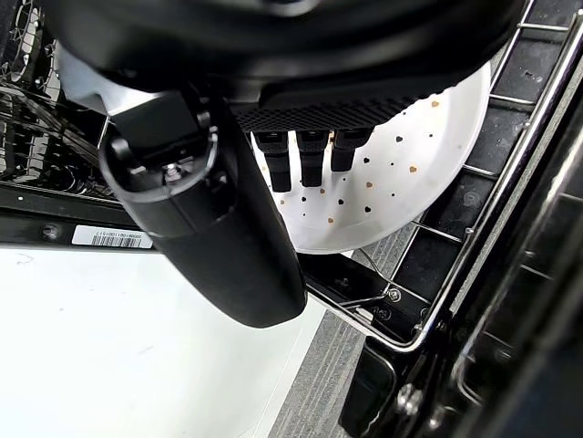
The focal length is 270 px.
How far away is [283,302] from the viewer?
3.47 inches

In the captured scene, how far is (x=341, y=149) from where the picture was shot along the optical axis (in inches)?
6.63

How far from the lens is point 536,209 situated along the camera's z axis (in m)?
0.135

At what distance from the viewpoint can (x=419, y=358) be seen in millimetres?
159

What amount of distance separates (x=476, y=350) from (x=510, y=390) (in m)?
0.021

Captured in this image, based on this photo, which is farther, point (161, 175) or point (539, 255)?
point (539, 255)

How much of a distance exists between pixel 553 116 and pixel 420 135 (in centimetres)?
6.0

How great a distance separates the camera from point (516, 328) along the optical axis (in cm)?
13.6

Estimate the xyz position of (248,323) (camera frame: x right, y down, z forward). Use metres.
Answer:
(-0.015, 0.033, 0.095)

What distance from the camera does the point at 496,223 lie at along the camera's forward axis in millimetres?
145

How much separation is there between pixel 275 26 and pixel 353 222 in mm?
148

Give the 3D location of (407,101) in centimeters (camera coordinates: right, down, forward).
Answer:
(2.8, -3.0, 6.6)

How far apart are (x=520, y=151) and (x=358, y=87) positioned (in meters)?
0.132

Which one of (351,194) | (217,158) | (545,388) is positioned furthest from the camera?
(351,194)

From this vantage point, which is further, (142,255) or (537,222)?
(142,255)

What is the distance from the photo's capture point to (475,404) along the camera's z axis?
0.460ft

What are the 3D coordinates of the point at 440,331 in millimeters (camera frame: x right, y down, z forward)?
(84, 59, 154)

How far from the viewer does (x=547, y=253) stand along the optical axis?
0.131 meters

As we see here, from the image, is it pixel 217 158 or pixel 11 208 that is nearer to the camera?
pixel 217 158

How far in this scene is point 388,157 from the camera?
175mm

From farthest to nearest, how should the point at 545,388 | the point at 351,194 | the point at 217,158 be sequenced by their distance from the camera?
the point at 351,194 → the point at 545,388 → the point at 217,158

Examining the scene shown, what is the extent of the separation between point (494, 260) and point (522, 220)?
2.4cm

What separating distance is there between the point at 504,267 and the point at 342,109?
12.9 centimetres
